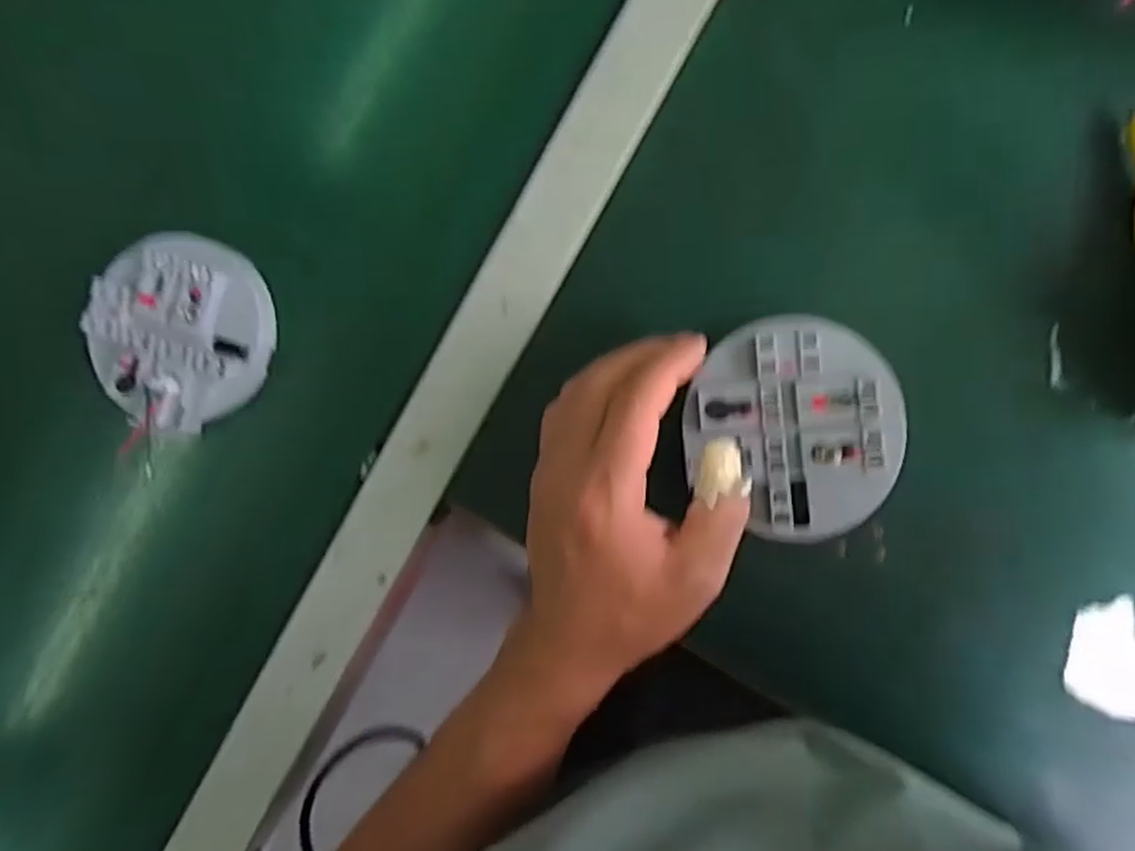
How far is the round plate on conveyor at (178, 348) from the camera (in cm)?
38.9
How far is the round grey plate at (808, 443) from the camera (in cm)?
33.4
